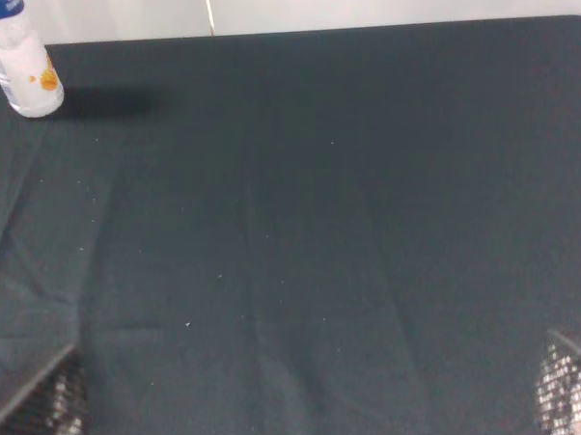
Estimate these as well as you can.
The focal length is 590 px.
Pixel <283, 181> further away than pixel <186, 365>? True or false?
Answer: True
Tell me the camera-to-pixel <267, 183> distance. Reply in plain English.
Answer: It's about 0.498 m away.
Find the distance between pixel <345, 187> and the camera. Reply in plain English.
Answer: Roughly 0.491 m from the viewpoint.
